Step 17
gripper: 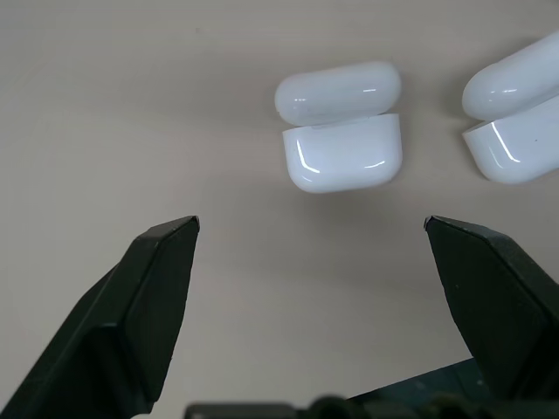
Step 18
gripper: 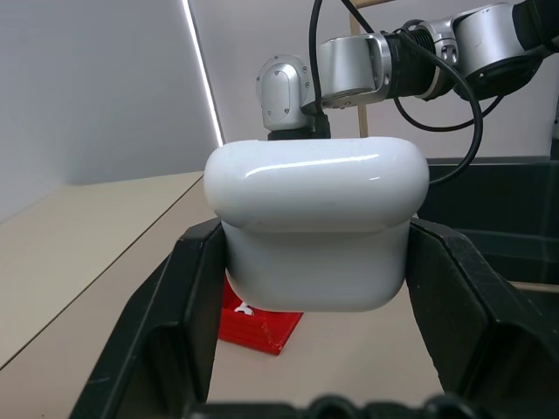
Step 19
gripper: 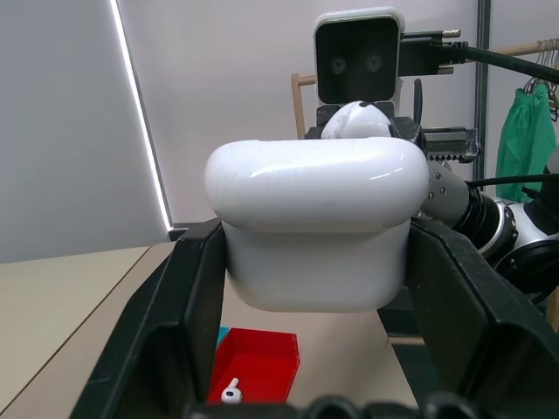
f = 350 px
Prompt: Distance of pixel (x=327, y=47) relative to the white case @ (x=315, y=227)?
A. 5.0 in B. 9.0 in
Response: A. 5.0 in

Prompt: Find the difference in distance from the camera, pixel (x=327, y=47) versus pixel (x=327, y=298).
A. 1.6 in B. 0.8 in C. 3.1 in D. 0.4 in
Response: C. 3.1 in

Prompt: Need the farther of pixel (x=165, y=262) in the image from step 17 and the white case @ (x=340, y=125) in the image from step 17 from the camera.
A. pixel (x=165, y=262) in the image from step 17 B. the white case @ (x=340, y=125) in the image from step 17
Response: B. the white case @ (x=340, y=125) in the image from step 17

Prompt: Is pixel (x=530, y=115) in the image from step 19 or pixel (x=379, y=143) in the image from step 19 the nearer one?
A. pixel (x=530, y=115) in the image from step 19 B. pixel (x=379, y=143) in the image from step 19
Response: B. pixel (x=379, y=143) in the image from step 19

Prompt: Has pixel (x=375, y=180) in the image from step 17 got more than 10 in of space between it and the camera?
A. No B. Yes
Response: A. No

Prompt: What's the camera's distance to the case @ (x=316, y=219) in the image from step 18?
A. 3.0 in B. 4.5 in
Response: A. 3.0 in

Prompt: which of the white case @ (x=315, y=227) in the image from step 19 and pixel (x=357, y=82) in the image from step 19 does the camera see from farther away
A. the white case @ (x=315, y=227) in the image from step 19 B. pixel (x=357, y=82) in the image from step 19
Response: B. pixel (x=357, y=82) in the image from step 19

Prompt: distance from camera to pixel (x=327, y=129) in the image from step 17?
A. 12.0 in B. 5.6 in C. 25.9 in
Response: B. 5.6 in

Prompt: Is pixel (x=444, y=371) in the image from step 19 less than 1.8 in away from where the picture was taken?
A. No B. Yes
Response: A. No

